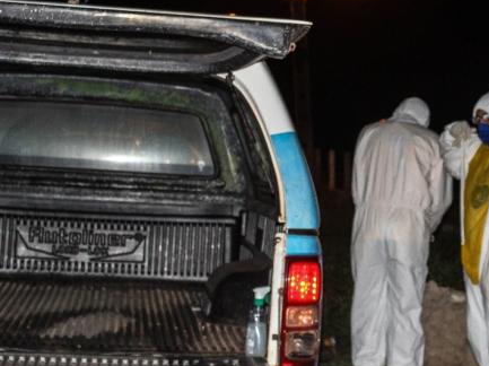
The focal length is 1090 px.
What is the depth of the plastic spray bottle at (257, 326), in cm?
457.4
